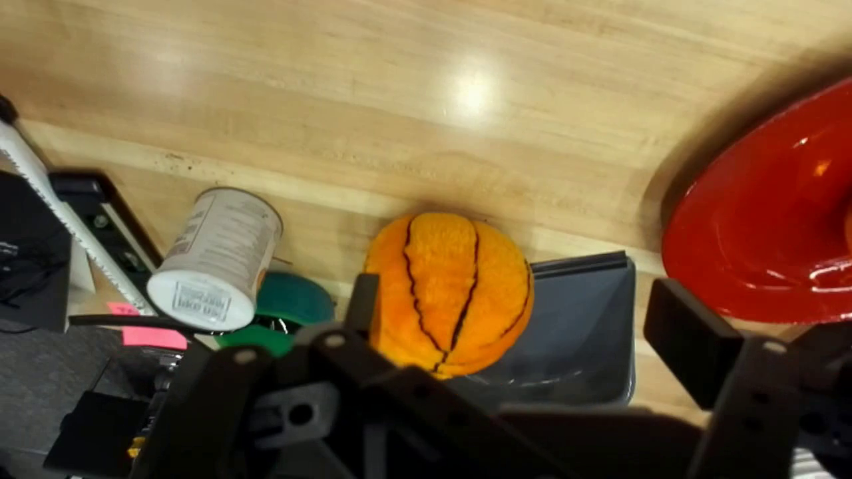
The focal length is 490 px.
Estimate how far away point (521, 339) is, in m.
0.520
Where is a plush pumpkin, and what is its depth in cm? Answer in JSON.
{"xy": [450, 267], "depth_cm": 33.7}
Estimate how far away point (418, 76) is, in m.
0.307
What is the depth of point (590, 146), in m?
0.334
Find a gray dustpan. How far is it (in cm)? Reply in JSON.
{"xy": [566, 364], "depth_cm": 54.4}
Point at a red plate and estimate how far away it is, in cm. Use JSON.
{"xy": [755, 248], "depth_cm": 38.1}
